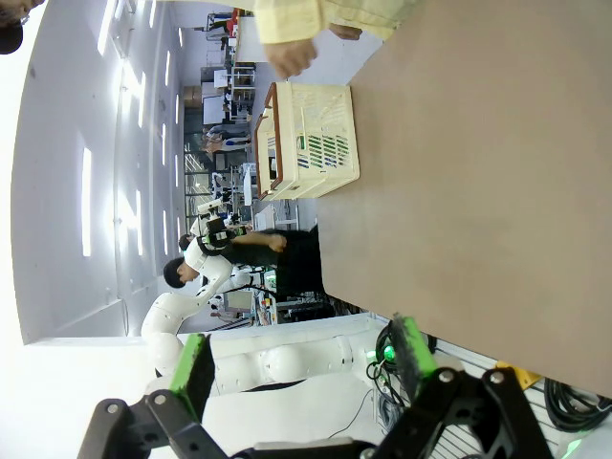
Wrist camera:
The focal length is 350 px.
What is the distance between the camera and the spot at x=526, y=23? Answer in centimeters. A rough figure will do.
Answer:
30 centimeters.
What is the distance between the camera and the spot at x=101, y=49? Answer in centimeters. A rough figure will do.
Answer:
295 centimeters.
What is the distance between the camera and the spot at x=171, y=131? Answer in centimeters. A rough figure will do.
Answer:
509 centimeters.
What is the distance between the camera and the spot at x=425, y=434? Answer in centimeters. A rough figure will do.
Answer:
8 centimeters.
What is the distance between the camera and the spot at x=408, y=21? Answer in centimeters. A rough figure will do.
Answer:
55 centimeters.
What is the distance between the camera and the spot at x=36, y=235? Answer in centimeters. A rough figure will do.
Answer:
206 centimeters.
